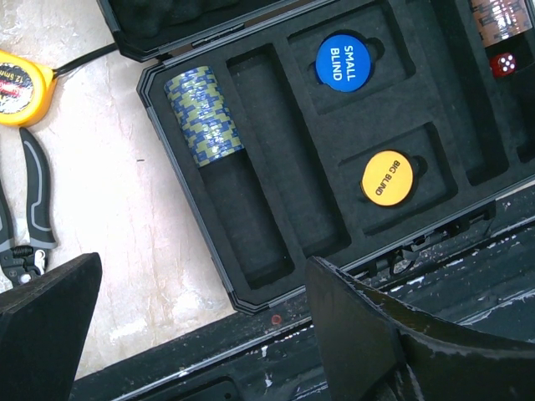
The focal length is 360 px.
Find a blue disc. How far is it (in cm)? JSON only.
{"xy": [344, 56], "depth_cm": 30.3}
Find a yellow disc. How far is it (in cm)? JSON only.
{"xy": [386, 183], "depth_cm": 31.6}
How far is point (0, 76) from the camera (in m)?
0.285
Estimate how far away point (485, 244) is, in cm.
37.2
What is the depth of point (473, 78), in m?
0.306
